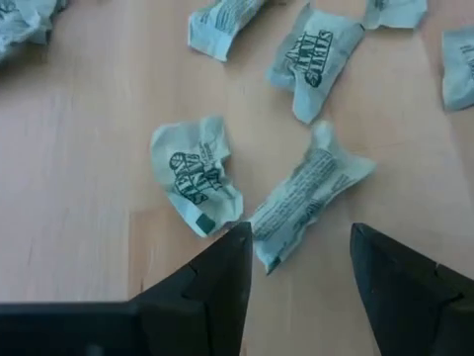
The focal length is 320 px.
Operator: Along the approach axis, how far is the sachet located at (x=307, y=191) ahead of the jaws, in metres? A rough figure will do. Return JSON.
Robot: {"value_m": 0.01}
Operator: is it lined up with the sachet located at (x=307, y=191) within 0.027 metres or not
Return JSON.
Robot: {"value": true}
